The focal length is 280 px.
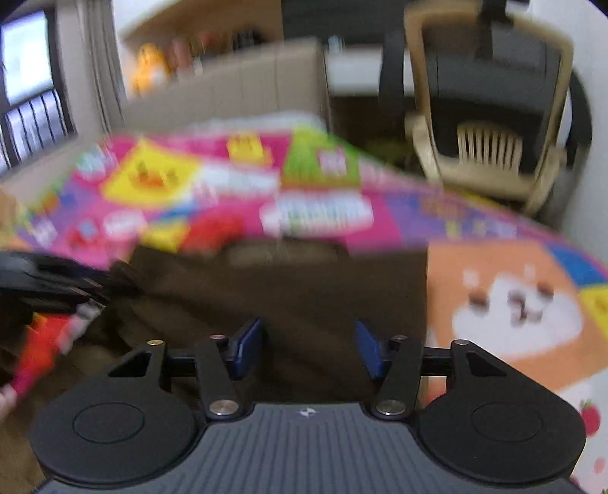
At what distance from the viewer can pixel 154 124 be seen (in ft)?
4.420

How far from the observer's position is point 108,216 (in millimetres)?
447

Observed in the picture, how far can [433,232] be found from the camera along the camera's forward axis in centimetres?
30.8

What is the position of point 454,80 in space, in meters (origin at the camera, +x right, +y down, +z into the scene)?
(0.395, -0.485, 0.579)

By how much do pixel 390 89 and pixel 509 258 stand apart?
1.891 feet

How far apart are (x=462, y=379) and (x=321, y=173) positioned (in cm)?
65.3

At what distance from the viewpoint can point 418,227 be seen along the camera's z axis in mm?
318

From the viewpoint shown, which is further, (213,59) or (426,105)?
(213,59)

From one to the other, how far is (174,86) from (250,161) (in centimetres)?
103.5

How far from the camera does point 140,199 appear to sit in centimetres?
50.4

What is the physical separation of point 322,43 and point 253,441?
1.563 m

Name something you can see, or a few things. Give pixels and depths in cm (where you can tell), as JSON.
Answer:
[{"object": "sweater", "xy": [289, 289]}, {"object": "beige office chair", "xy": [486, 114], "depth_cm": 57.4}, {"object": "mat", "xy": [494, 266], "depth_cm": 24.9}]

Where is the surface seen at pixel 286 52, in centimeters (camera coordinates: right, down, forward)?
(-9.5, -84.5, 93.0)

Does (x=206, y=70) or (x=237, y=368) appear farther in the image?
(x=206, y=70)

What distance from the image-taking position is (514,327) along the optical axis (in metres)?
0.187

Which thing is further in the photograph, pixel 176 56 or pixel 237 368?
pixel 176 56

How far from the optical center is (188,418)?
0.164ft

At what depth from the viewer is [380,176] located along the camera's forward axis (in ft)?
2.241
